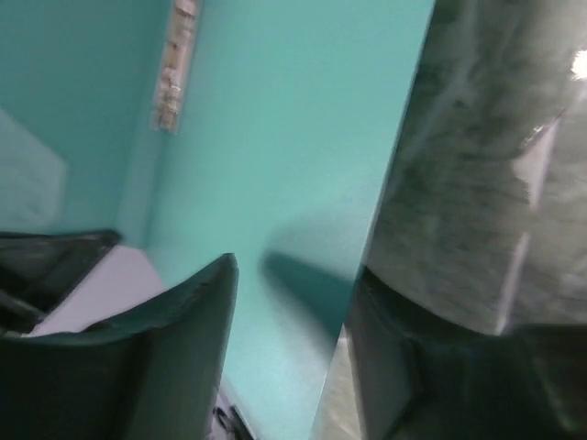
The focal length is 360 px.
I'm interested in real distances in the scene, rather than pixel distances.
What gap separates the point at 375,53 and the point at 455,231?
74 millimetres

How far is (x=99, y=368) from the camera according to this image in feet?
0.16

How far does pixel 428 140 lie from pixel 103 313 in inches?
24.50

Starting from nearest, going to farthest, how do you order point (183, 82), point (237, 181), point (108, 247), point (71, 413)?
1. point (71, 413)
2. point (237, 181)
3. point (183, 82)
4. point (108, 247)

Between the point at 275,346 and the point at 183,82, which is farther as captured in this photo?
the point at 183,82

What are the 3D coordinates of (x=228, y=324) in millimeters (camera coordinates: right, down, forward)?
(-26, 38, 130)

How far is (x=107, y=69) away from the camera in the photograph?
249mm

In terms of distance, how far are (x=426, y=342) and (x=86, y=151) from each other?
0.28 metres

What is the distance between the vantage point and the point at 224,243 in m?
0.19

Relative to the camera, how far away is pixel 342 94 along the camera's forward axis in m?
0.14

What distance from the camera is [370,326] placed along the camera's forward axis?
0.287ft

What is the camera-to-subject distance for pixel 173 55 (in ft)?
0.82

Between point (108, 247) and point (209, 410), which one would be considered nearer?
point (209, 410)

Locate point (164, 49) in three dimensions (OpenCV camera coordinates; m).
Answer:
(-0.097, -0.121, 0.256)

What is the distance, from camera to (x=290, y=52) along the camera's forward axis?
0.17 metres

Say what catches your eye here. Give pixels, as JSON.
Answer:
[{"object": "flat leaf", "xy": [275, 137]}]

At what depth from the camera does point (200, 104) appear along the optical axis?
0.22m

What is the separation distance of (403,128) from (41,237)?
27.4 cm
